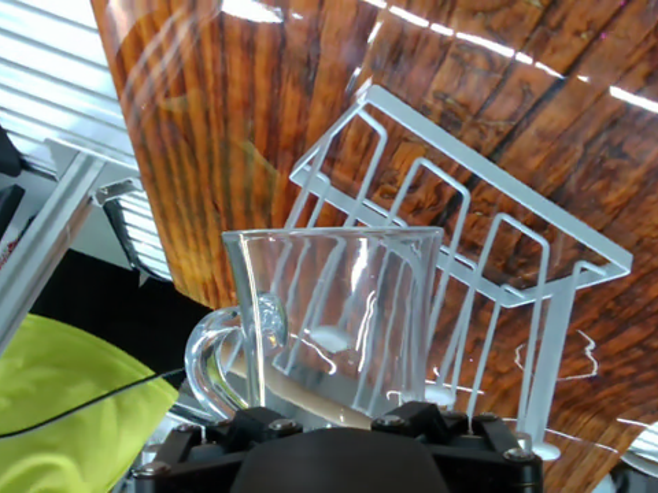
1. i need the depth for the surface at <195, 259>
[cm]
approx. 76.6 centimetres
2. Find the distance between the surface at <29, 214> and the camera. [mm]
approx. 704 millimetres
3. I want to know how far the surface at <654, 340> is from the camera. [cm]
approx. 54.7 centimetres
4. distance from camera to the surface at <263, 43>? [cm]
approx. 39.8 centimetres
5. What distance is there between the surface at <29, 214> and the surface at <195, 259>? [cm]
approx. 18.9 centimetres
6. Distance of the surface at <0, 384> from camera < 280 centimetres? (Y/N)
Y
